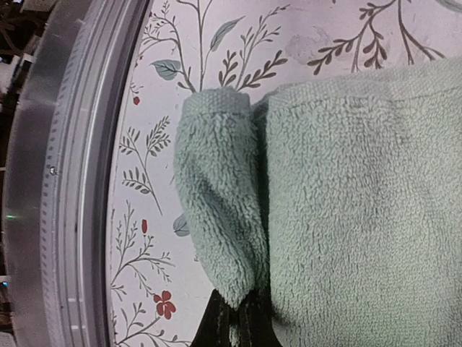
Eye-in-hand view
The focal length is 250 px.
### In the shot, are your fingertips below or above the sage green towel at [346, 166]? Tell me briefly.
The fingertips appear below the sage green towel at [346, 166] in the shot.

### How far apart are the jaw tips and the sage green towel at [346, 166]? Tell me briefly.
Estimated at 0.068 meters.

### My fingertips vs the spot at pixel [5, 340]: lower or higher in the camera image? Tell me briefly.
The fingertips are higher in the camera image.

